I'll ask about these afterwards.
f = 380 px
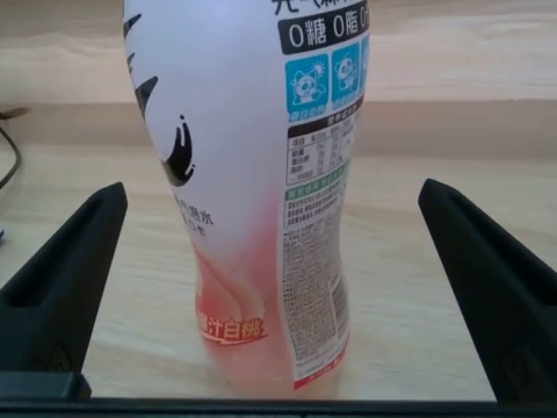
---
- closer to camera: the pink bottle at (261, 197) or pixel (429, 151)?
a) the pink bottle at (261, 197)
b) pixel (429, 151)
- a
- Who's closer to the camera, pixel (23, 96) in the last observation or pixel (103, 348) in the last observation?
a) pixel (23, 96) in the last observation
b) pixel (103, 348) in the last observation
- b
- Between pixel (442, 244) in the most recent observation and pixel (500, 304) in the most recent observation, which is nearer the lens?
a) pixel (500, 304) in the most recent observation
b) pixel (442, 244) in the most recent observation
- a
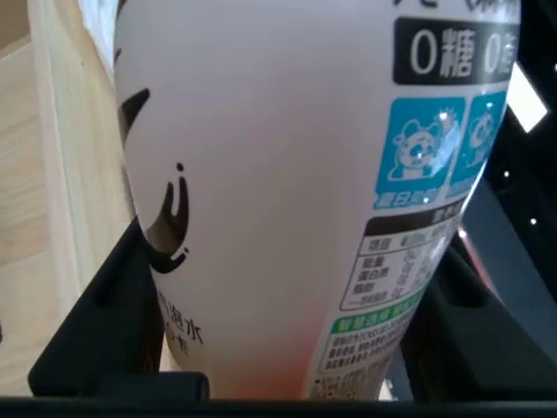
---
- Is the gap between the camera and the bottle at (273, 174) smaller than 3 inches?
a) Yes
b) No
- a
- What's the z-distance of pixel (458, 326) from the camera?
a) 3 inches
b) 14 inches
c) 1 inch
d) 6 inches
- a
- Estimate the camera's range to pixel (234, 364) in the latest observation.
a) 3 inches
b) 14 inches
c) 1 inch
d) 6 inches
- a
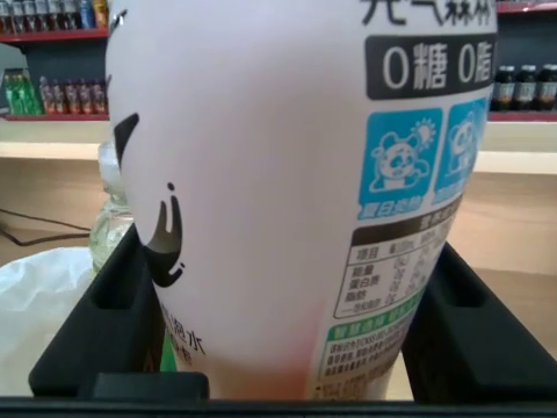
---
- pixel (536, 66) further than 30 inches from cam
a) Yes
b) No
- a
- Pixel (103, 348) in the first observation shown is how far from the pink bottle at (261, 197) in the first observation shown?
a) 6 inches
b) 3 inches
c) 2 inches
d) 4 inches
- a
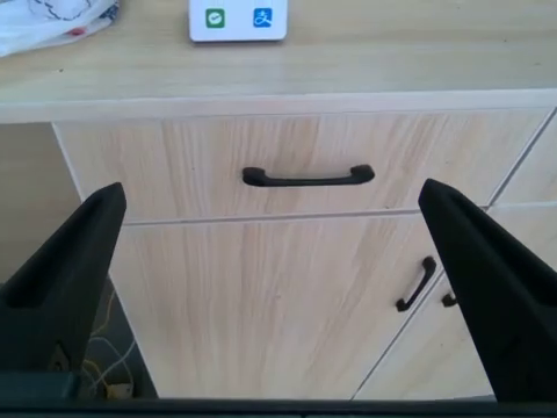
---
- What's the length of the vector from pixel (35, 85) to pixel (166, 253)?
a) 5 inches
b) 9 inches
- b
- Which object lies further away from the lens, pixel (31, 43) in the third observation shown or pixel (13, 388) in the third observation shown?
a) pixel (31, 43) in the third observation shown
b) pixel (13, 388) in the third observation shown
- a
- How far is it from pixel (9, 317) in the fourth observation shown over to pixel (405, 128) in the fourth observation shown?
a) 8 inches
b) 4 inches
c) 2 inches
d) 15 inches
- d
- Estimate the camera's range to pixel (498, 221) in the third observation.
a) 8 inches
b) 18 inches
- b
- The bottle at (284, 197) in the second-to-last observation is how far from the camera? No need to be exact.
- 2 inches
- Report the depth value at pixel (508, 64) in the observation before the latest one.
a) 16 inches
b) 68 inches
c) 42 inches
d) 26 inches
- b
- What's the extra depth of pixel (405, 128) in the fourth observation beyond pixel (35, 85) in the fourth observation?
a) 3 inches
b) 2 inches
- a
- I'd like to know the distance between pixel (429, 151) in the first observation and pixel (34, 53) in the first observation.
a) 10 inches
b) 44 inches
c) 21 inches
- c
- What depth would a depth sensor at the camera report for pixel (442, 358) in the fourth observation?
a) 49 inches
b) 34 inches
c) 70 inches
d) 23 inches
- b
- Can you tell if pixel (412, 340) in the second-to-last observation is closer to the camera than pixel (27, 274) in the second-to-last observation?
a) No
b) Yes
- b
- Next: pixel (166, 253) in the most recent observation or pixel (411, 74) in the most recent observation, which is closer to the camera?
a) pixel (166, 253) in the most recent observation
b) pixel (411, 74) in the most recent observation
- b
